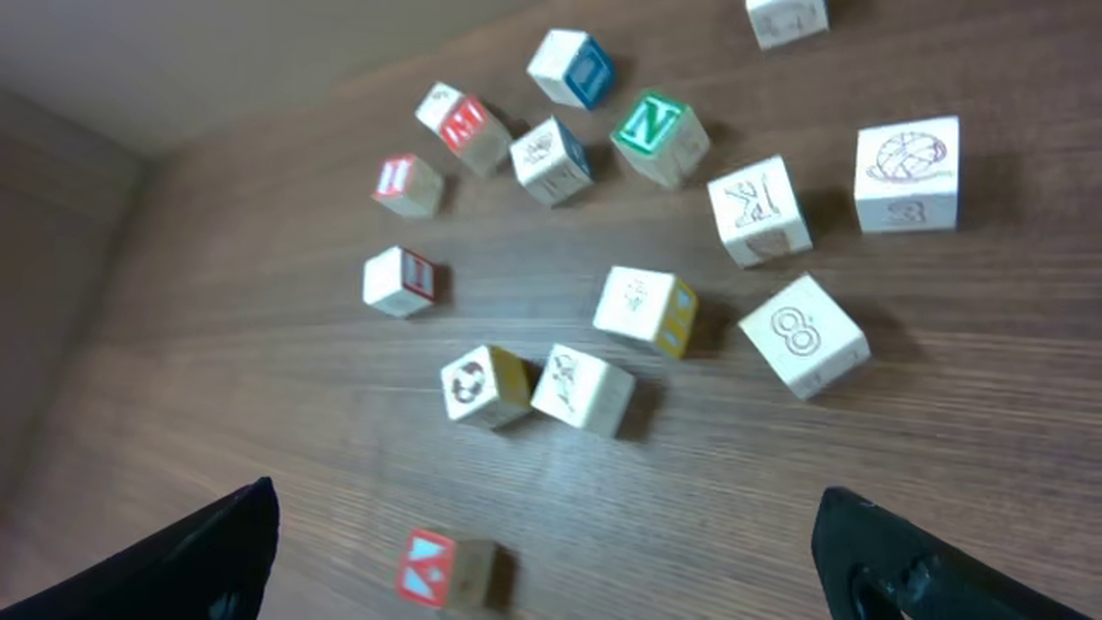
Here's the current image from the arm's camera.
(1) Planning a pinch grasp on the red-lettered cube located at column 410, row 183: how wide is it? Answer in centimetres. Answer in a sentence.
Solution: A gripper closing on the red-lettered cube located at column 410, row 183 needs an opening of about 4.1cm.
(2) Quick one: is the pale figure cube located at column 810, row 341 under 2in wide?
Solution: Yep.
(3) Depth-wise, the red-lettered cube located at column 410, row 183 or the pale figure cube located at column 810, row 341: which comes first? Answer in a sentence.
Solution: The red-lettered cube located at column 410, row 183 and the pale figure cube located at column 810, row 341 differ in depth, and the closer of them is the pale figure cube.
